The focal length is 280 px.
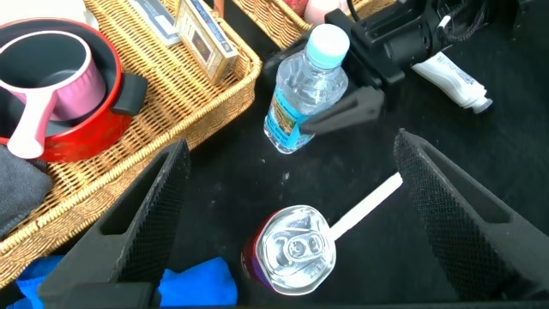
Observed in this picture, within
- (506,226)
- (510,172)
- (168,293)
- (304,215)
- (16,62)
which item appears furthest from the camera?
(510,172)

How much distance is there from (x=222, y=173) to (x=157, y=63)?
17.6 centimetres

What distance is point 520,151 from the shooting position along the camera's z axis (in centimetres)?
42.3

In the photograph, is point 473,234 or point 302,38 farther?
point 302,38

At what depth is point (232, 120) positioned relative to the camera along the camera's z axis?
367mm

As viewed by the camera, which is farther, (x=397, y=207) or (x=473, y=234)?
(x=397, y=207)

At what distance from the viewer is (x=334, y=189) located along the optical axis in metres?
0.354

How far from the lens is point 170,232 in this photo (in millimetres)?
96

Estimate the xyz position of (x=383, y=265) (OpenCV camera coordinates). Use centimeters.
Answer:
(13.6, 13.3, 32.7)

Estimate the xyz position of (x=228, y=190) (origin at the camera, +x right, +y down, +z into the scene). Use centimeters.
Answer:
(-4.8, 4.4, 33.2)

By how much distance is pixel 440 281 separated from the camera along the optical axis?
0.331 meters

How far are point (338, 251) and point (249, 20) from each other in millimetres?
360

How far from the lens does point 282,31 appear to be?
399 millimetres

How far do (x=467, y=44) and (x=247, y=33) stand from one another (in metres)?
0.397

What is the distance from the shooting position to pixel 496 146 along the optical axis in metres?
0.421

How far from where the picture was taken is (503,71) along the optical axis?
482mm

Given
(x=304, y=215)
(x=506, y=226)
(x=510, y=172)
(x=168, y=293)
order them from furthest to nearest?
1. (x=510, y=172)
2. (x=168, y=293)
3. (x=304, y=215)
4. (x=506, y=226)

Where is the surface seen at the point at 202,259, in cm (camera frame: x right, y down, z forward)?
(-7.2, 11.5, 29.9)

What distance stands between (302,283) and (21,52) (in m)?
0.360

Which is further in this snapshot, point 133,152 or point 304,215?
point 133,152

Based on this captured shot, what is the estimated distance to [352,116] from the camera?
238mm

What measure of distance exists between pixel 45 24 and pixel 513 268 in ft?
1.329

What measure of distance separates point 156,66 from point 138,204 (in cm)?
33.4
